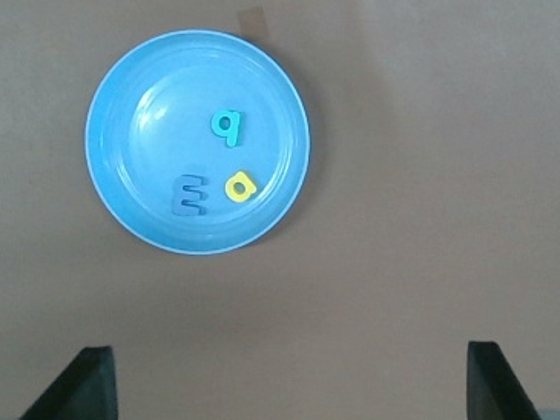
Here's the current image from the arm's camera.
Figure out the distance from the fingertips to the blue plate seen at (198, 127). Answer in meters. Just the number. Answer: 0.397
